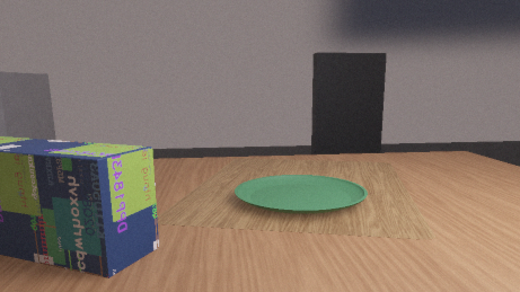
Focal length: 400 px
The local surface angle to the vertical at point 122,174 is 0 deg.
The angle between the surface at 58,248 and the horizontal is 90 deg.
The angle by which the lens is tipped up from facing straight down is 81 deg.
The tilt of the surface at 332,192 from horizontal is 2 deg.
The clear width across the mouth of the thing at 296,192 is 19.4cm.
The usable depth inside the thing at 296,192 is 1.1cm.
